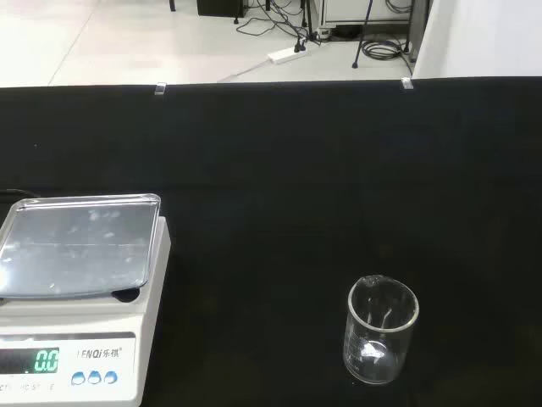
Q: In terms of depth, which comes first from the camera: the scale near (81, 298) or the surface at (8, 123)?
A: The scale near (81, 298).
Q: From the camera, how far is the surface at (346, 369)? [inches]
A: Approx. 22.0 inches.
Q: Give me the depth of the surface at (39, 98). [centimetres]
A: Approx. 98.8 centimetres.
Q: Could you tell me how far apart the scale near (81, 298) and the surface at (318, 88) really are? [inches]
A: Approx. 25.6 inches.
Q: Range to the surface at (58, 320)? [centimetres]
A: Approx. 54.5 centimetres.
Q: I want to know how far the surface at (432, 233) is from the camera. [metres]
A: Approx. 0.720 metres.
